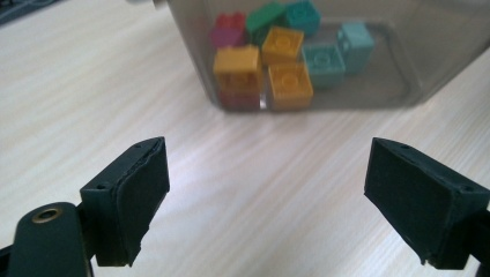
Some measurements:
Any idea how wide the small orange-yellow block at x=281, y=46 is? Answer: 0.9 inches.
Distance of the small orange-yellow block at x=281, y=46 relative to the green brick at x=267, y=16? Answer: 1.0 inches.
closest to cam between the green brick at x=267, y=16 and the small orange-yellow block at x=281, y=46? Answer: The green brick.
